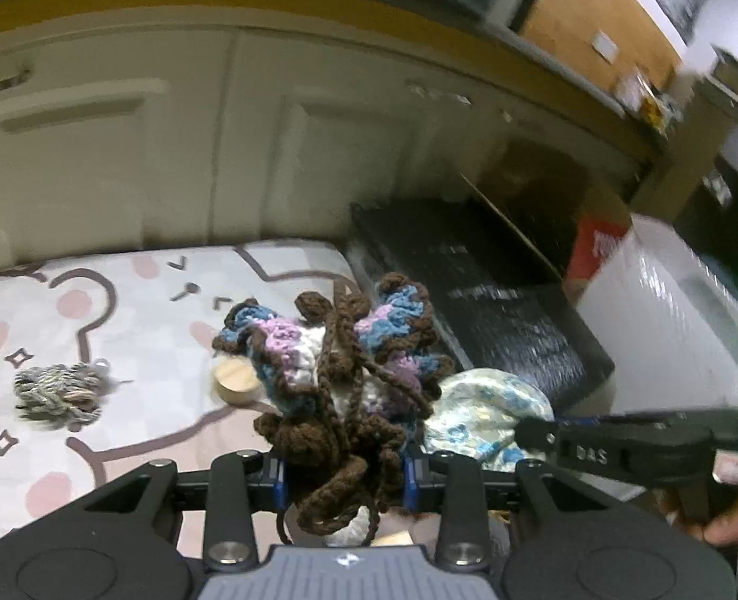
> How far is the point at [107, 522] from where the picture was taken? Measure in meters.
about 0.056 meters
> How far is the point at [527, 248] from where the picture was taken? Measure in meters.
about 0.513 meters
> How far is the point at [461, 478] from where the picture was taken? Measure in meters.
about 0.087 meters
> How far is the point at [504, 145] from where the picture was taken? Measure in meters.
about 0.589 meters
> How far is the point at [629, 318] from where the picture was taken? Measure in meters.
about 0.487 meters
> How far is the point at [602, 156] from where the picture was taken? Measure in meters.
about 0.701 meters
